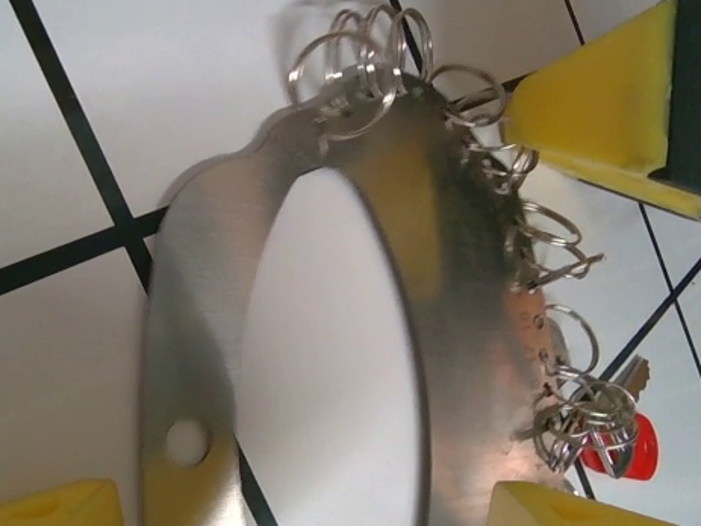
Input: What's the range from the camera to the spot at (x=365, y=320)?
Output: Roughly 14.1 cm
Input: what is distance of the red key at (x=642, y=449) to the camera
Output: Roughly 20.8 cm
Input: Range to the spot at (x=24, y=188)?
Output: Roughly 9.6 cm
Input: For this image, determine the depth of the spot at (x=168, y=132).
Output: Roughly 11.6 cm
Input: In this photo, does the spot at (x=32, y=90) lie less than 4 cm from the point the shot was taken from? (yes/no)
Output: No
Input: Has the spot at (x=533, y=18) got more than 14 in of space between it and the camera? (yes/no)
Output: No
